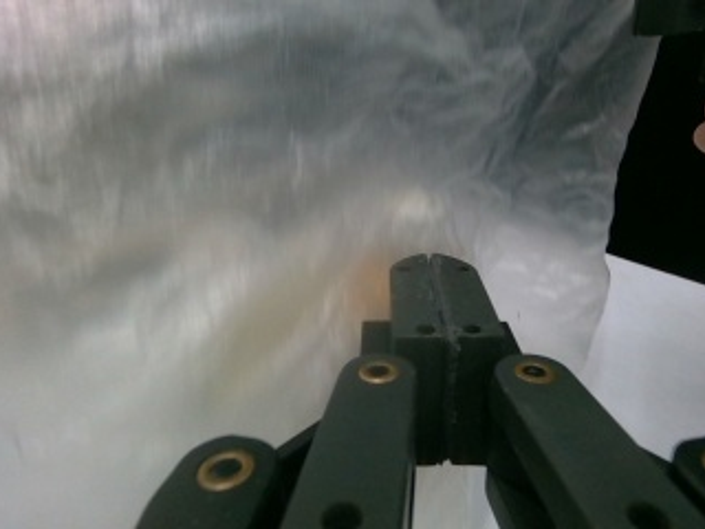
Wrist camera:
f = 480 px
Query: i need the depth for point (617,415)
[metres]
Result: Approx. 0.33 metres
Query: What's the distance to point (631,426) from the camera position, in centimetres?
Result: Approx. 32 centimetres
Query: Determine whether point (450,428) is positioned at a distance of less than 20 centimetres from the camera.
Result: Yes
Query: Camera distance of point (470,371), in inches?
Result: Approx. 3 inches
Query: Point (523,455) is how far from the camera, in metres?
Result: Approx. 0.06 metres
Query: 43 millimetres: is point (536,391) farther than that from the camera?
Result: Yes
